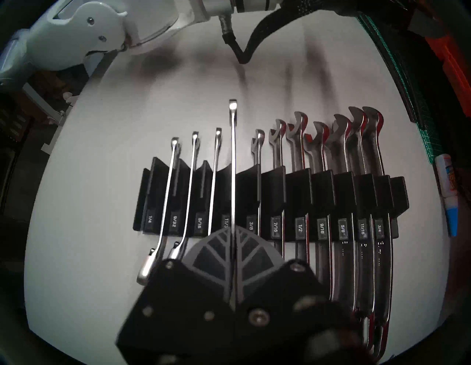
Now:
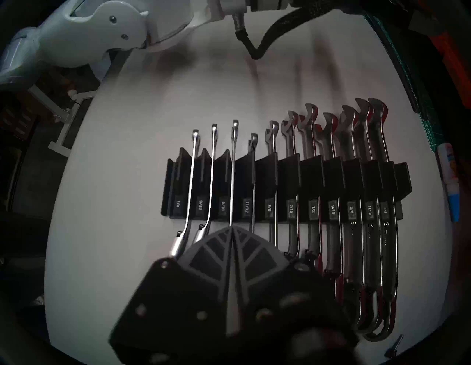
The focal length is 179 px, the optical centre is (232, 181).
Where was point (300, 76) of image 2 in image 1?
[291, 83]
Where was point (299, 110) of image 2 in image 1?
[288, 119]
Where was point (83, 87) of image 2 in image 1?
[76, 90]
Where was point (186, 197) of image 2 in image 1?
[160, 211]
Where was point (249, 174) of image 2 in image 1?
[229, 187]
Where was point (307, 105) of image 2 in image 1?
[297, 113]
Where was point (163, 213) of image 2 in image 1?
[135, 228]
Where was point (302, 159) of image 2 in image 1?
[288, 172]
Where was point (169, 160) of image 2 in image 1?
[145, 169]
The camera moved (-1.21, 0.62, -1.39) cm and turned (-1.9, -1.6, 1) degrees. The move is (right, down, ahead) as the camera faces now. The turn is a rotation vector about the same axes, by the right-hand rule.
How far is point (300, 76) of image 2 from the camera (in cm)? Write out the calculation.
Match in image 1: (291, 83)
Lens distortion: too large to triangulate
Estimated depth ~ 21.1 cm
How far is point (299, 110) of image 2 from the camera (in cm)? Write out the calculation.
Match in image 1: (288, 119)
Lens distortion: small
Without the rotation = (288, 119) rotated by (1.9, 1.6, -1) degrees = (293, 111)
Disparity in x = 293 - 299 = -6 px, too small to triangulate
Estimated depth ~ 19.7 cm
